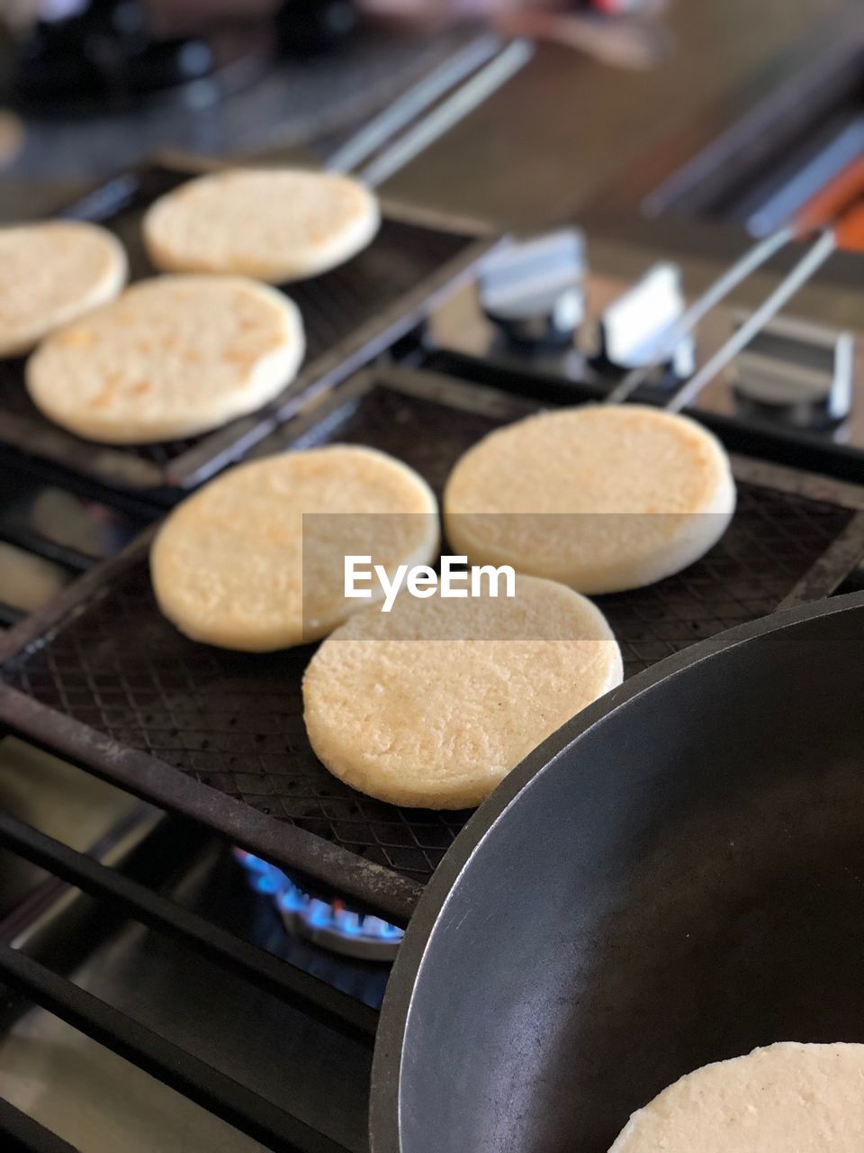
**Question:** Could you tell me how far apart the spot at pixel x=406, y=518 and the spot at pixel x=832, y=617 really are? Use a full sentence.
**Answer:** The vector from the spot at pixel x=406, y=518 to the spot at pixel x=832, y=617 has a length of 20.4 cm.

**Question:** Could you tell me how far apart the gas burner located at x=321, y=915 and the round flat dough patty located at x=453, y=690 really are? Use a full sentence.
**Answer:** The vector from the gas burner located at x=321, y=915 to the round flat dough patty located at x=453, y=690 has a length of 8.4 cm.

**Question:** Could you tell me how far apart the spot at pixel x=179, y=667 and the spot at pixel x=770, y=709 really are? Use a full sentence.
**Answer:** The vector from the spot at pixel x=179, y=667 to the spot at pixel x=770, y=709 has a length of 21.9 cm.

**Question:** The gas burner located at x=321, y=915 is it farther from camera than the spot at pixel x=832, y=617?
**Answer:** yes

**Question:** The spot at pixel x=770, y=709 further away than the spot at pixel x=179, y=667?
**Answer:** no

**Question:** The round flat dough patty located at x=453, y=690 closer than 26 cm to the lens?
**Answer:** no

